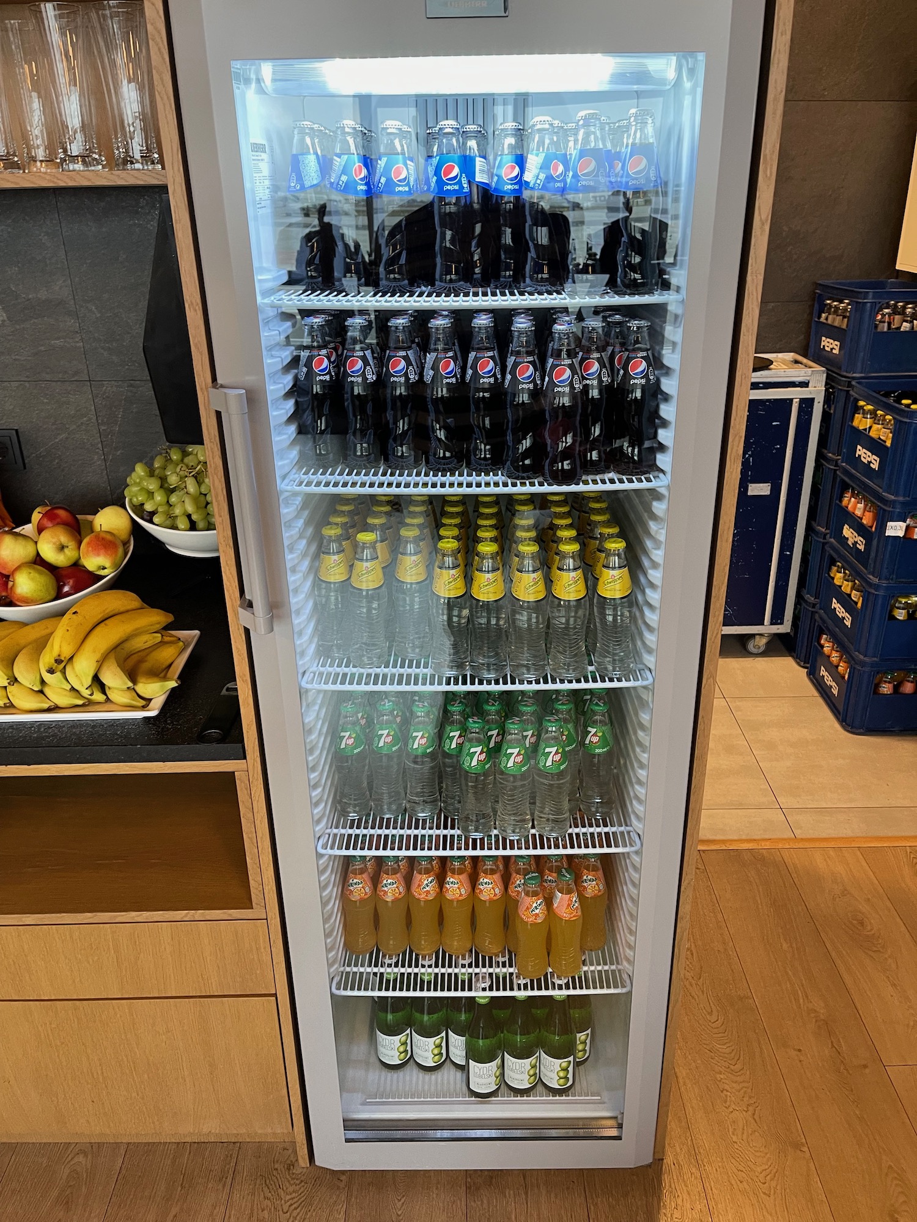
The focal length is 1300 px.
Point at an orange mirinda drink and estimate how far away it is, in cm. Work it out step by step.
Position in the image: (532, 930)
Opposite edges: (530, 979), (532, 872)
Apparent size = √((532 − 530)² + (979 − 872)²) = 107 px
True size ≈ 16.2 cm
Distance = focal length × true size ÷ apparent size = 1300 × 16.2 ÷ 107 = 196.8 cm
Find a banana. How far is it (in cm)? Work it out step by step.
Position in the image: (112, 638)
Opposite edges: (67, 676), (166, 611)
Apparent size = √((166 − 67)² + (676 − 611)²) = 118 px
True size ≈ 16.8 cm
Distance = focal length × true size ÷ apparent size = 1300 × 16.8 ÷ 118 = 185.1 cm
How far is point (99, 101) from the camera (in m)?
1.684
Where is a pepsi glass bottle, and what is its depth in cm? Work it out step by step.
Position in the image: (510, 205)
Opposite edges: (508, 122), (511, 287)
Apparent size = √((511 − 508)² + (287 − 122)²) = 165 px
True size ≈ 21.2 cm
Distance = focal length × true size ÷ apparent size = 1300 × 21.2 ÷ 165 = 167.0 cm
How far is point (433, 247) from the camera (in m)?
1.684
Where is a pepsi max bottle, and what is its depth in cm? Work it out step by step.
Position in the image: (642, 210)
Opposite edges: (639, 291), (642, 110)
Apparent size = √((642 − 639)² + (291 − 110)²) = 181 px
True size ≈ 23.0 cm
Distance = focal length × true size ÷ apparent size = 1300 × 23.0 ÷ 181 = 165.2 cm
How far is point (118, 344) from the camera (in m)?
2.098
